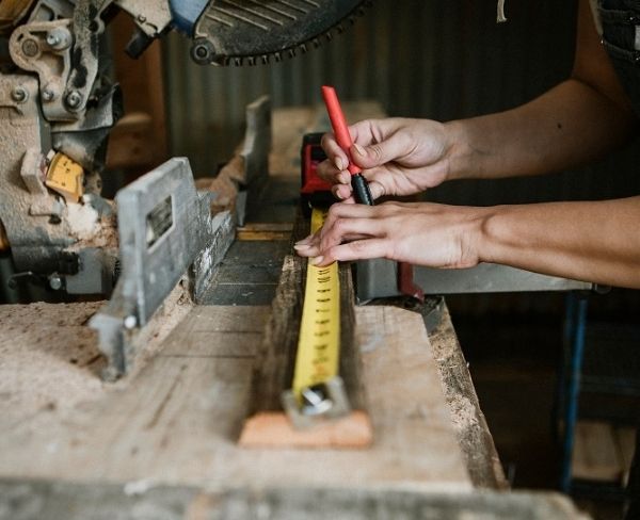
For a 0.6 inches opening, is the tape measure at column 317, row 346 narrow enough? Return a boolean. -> false
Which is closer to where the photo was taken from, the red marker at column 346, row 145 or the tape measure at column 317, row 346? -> Should be the tape measure.
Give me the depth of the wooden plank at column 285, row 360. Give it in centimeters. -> I'd estimate 75.4 centimeters.
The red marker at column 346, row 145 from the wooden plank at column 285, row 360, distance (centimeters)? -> Around 37.2 centimeters, point to point.
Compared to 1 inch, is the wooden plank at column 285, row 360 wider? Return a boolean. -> true
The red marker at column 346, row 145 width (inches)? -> That'd be about 0.5 inches.
